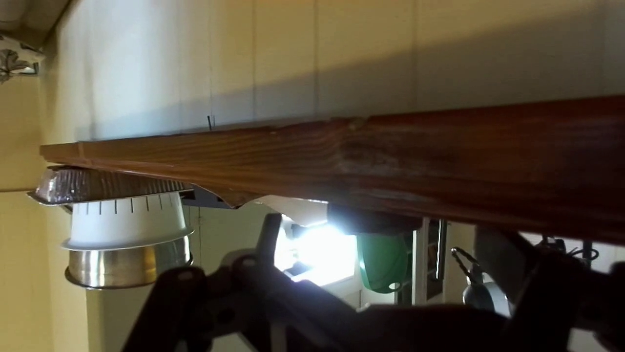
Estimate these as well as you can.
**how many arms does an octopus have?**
an octopus has eight arms.

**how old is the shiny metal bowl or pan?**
can't tell from a photo

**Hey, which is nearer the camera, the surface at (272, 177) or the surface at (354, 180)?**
The surface at (354, 180)

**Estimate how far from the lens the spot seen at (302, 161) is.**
About 168 mm

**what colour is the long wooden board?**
it's a reddish brown.

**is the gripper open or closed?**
hard to tell, it's too dark

